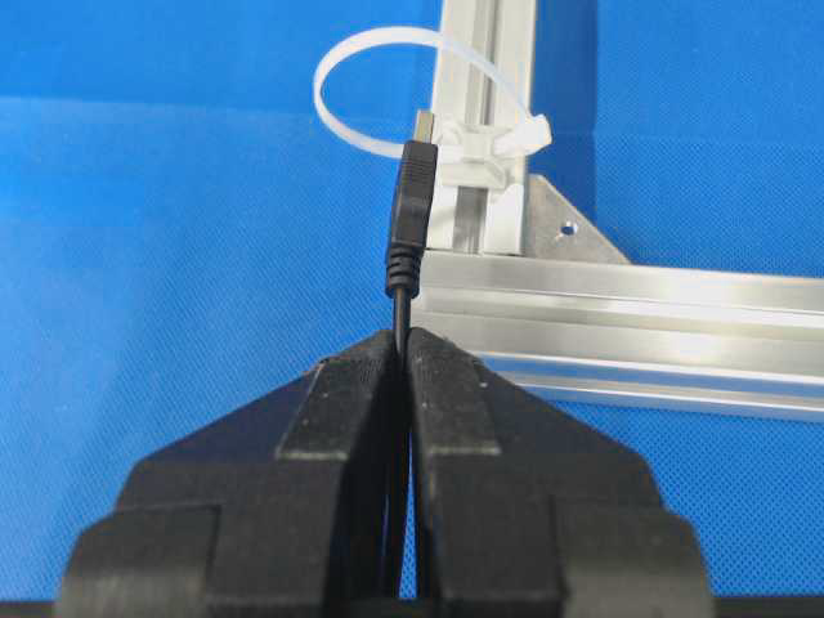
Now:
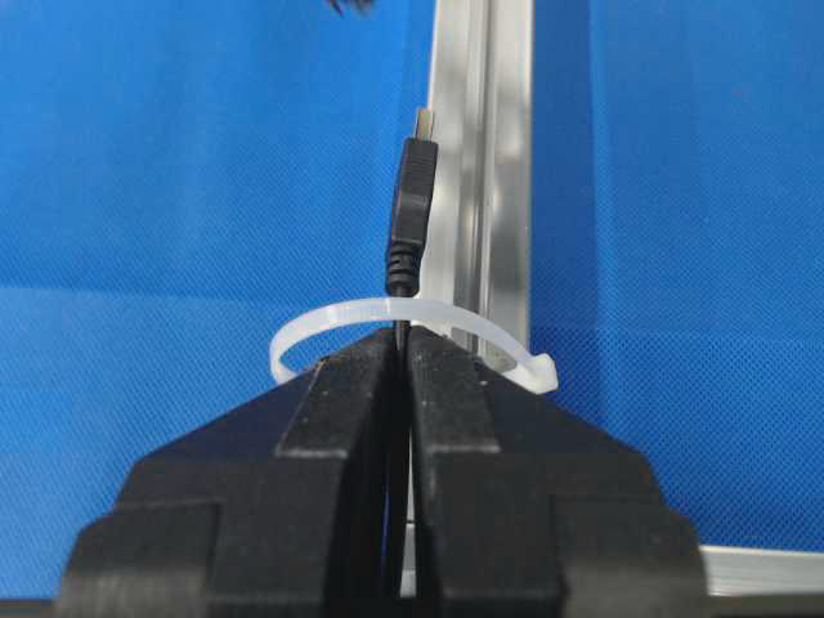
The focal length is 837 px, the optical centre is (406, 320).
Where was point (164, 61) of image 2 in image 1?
out of view
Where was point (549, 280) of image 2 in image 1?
[553, 97]
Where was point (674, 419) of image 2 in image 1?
[660, 204]
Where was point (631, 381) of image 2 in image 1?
[623, 176]
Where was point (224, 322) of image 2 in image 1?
[269, 132]
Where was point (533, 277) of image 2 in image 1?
[540, 95]
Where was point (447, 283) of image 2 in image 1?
[460, 77]
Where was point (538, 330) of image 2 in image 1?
hidden
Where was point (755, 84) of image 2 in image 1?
out of view
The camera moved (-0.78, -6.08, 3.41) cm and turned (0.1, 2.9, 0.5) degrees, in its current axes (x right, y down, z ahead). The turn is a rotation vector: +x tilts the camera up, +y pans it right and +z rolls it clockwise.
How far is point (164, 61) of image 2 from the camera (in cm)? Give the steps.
Match in image 1: out of view, so can't triangulate
Depth by eye: about 27.9 cm
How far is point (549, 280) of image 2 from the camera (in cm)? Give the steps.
Match in image 1: (553, 97)
Lens distortion: small
Corrected for the turn = (553, 97) rotated by (-0.1, -2.9, -0.5) degrees = (508, 99)
Disparity in y = 99 - 280 = -181 px
Pixels from centre = 99 - 320 = -221 px
Depth = (focal length * move down - pixels from centre * move ahead) / disparity = (837 * (-6.08) - (-221) * 3.41) / (-181) = (-5088.96 - (-753.61)) / (-181) = -4335.35 / (-181) = 24.0 cm
